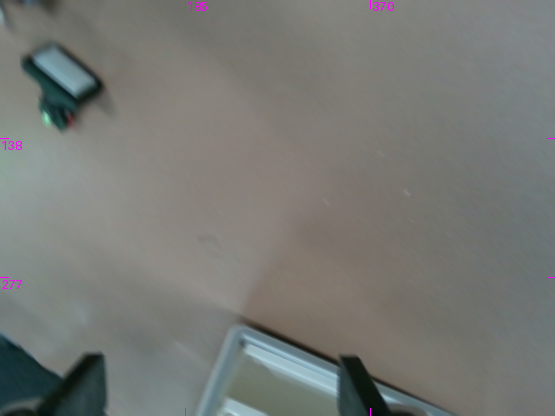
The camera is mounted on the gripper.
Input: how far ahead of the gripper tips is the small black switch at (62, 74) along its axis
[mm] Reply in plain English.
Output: Approximately 145mm.
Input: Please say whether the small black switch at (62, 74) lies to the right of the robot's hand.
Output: No
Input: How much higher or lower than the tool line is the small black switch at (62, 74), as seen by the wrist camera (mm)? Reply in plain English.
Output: A correction of 165mm up.
